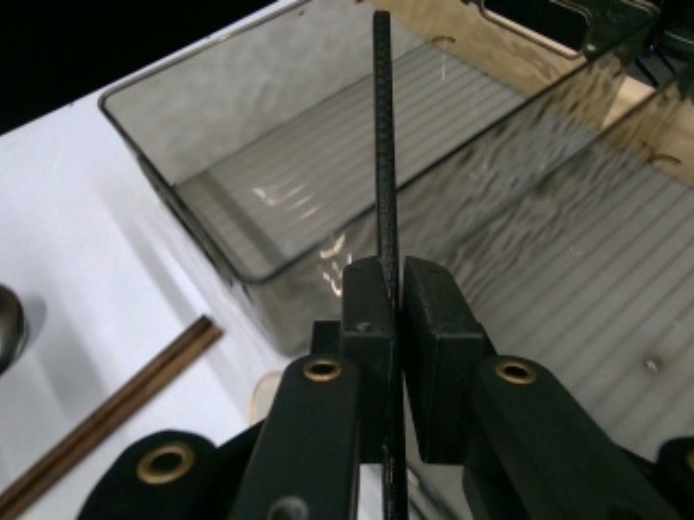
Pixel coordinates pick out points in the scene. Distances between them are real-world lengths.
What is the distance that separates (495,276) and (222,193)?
17.4 cm

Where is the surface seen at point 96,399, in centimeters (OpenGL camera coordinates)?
(-12.5, -7.0, -23.3)

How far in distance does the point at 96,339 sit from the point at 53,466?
0.065m

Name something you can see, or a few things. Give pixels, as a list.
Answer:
- thin black chopstick (382, 139)

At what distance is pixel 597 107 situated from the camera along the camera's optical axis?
27.3cm

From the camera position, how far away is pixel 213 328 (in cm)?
24.5

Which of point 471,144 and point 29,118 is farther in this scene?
point 29,118

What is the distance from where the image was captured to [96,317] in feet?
0.852

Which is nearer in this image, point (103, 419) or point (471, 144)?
point (471, 144)

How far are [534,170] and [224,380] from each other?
0.680 ft

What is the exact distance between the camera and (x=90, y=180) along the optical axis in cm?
32.0

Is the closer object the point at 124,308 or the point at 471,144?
the point at 471,144

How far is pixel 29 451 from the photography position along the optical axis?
0.728 feet

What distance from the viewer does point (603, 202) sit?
0.272 metres

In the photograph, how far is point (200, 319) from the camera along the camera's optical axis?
9.75 inches

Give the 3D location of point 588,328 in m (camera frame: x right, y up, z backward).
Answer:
(0.118, -0.033, -0.230)

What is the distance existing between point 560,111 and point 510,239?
80 mm

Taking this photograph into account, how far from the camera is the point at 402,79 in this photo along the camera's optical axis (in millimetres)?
347
